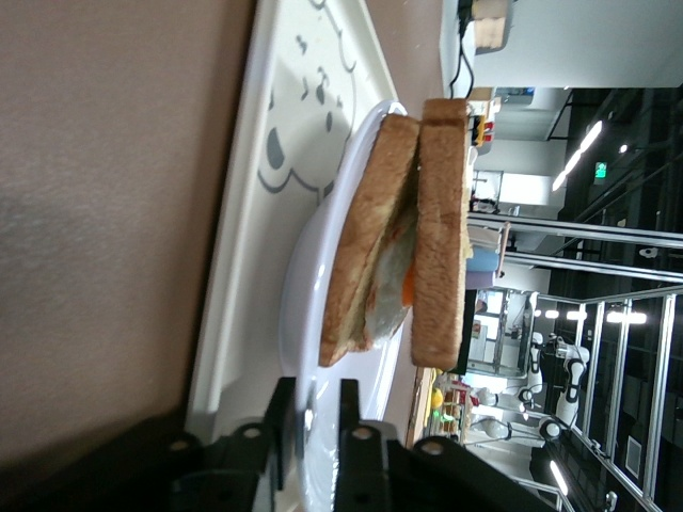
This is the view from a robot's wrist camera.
### Which object lies further away from the lens, the plate at pixel (310,320) or point (113,363)?
the plate at pixel (310,320)

### Quick one: depth of point (469,465) in centimetres?
about 10 cm

### Point (106,484) is how far from the camera in centimetres?
about 9 cm

### Which is the far one, point (289,108) or point (169,294)?
point (289,108)

### I'm trying to figure out if point (202,470) or point (324,26) is closer to the camera. Which?
point (202,470)

